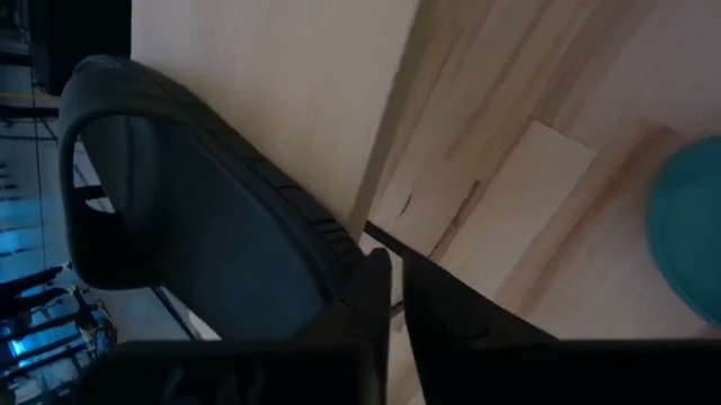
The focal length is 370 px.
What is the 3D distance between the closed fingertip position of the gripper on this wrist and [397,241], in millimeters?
196

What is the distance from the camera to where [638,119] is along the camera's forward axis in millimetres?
193

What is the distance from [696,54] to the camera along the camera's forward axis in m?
0.175

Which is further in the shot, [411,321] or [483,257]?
[483,257]

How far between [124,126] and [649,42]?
279 millimetres

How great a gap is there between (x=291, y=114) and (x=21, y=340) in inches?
168.58

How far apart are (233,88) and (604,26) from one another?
0.647ft

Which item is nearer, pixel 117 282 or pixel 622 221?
pixel 117 282

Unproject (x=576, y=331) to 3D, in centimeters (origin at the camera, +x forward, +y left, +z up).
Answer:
(23.1, -13.6, -8.0)

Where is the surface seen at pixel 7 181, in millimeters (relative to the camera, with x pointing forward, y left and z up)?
(3351, 3302, 228)

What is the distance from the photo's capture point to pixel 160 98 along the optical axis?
0.536 ft

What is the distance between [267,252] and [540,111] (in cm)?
18.5

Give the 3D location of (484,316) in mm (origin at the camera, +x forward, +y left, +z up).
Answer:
(66, -22, -20)

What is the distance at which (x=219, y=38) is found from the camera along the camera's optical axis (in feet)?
0.560

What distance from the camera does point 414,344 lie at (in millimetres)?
93

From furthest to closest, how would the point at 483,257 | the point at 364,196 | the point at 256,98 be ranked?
1. the point at 483,257
2. the point at 256,98
3. the point at 364,196

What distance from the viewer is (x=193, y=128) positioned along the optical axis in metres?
0.151

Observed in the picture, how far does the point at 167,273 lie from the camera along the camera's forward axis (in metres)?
0.185

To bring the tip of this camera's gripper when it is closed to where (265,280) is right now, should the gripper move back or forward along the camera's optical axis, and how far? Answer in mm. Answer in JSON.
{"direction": "forward", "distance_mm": 24}

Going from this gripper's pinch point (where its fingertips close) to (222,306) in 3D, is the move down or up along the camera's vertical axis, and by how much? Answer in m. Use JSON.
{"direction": "down", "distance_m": 0.025}

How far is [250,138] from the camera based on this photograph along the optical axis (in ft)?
0.554

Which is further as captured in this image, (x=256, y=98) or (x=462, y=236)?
(x=462, y=236)

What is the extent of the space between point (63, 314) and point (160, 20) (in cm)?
417.5

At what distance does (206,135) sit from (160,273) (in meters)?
0.085

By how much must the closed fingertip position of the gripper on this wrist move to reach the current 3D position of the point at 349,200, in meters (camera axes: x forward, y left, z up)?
(0.028, 0.015, 0.021)

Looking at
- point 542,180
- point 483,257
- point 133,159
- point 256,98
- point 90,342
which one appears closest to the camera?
point 256,98

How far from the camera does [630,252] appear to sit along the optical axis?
20.6 centimetres
